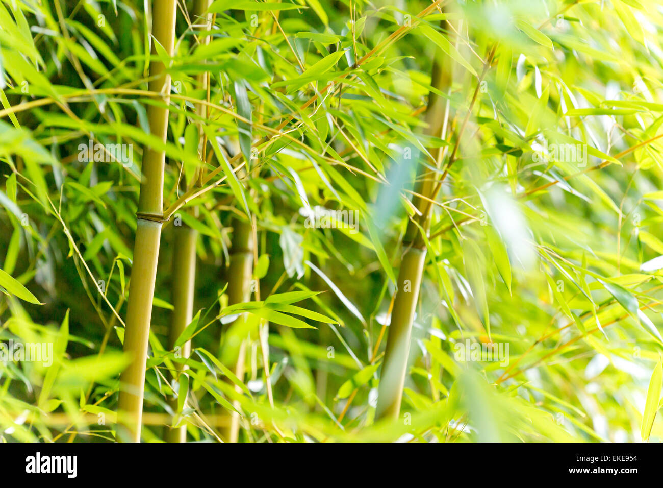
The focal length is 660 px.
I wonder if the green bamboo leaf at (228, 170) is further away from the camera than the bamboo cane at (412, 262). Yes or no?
No
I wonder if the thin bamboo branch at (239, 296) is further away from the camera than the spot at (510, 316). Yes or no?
No
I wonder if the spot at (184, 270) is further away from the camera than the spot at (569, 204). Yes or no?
No
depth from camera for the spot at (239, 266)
82.7 centimetres
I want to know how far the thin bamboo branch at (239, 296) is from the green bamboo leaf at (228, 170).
32.2 centimetres
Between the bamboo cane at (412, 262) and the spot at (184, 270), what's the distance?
27.1 centimetres
